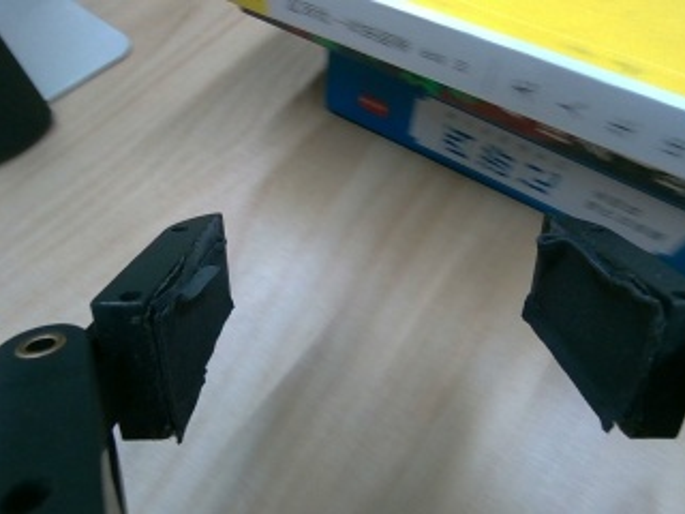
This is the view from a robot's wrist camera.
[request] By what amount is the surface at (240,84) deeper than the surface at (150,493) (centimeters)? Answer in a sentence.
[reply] The distance from the camera to the surface at (240,84) exceeds that to the surface at (150,493) by 7.1 cm.
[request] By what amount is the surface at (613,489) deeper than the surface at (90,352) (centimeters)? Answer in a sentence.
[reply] The distance from the camera to the surface at (613,489) exceeds that to the surface at (90,352) by 4.1 cm.
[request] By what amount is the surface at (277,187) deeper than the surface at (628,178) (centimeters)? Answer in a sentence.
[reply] The distance from the camera to the surface at (277,187) exceeds that to the surface at (628,178) by 3.5 cm.
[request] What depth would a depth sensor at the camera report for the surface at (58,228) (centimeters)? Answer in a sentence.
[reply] Seen from the camera, the surface at (58,228) lies at a depth of 14.5 cm.
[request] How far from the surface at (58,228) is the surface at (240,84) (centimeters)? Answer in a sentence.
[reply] Measured point to point, the surface at (240,84) and the surface at (58,228) are 8.3 cm apart.
